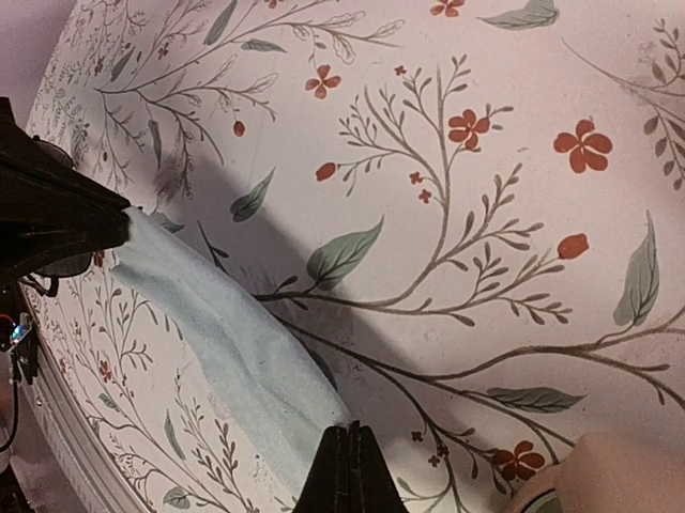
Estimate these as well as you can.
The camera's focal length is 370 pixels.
Operator: How do pixel (141, 456) and pixel (365, 44) compare, which is closer to the camera?
Robot: pixel (365, 44)
Operator: From where this photo was taken, how far away is pixel (366, 230)?
Robot: 117 mm
Operator: Depth to pixel (321, 82), please.
Robot: 127 mm
Operator: Pixel (177, 129): more than 240 mm from the lens or not? Reply YES or NO.
Robot: NO
